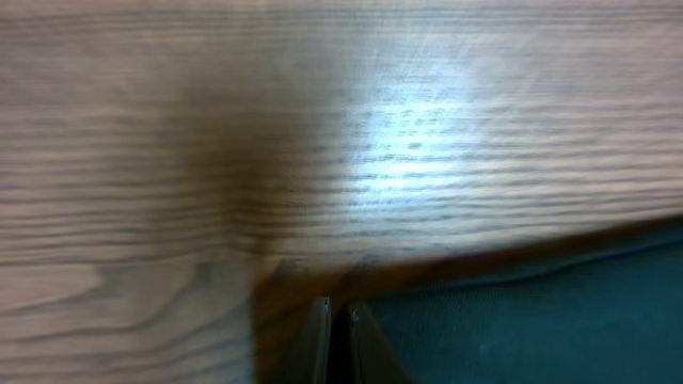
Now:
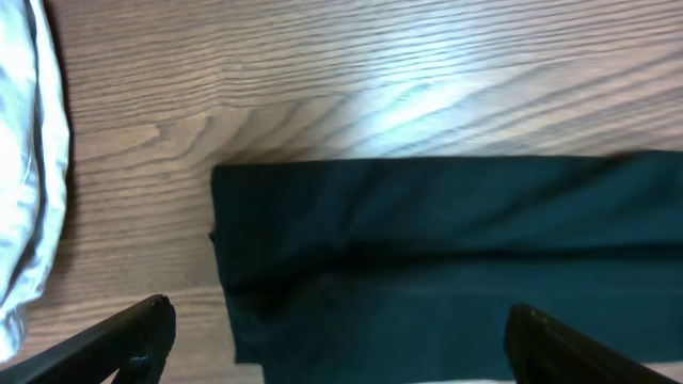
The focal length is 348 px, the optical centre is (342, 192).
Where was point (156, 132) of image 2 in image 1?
[95, 281]
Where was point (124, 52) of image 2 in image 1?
[52, 130]
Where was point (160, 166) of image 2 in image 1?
[96, 342]
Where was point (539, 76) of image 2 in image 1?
out of view
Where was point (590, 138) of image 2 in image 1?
out of view
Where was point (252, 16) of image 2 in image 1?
[308, 98]
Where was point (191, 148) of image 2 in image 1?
[161, 316]
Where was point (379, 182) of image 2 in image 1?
out of view
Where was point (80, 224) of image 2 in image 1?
out of view
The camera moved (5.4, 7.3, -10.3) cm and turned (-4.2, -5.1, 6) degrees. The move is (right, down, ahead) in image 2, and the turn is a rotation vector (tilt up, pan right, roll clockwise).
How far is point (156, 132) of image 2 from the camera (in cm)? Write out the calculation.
Match in image 1: (95, 281)
Lens distortion: small
With the camera's turn undone = (95, 281) rotated by (4.2, 5.1, -6) degrees = (151, 272)
Shift in y = 272 - 132 = 140 px
Pixels from centre = 272 - 192 = 80 px
Depth = (focal length * move down - pixels from centre * move ahead) / shift = (348 * 7.3 - 80 * (-10.3)) / 140 = (2540.4 - (-824)) / 140 = 3364.4 / 140 = 24.0 cm
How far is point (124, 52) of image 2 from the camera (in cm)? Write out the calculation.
Match in image 1: (52, 130)
Lens distortion: small
With the camera's turn undone = (52, 130) rotated by (4.2, 5.1, -6) degrees = (92, 136)
Shift in y = 136 - 52 = 84 px
Pixels from centre = 136 - 192 = -56 px
Depth = (focal length * move down - pixels from centre * move ahead) / shift = (348 * 7.3 - (-56) * (-10.3)) / 84 = (2540.4 - 576.8) / 84 = 1963.6 / 84 = 23.4 cm
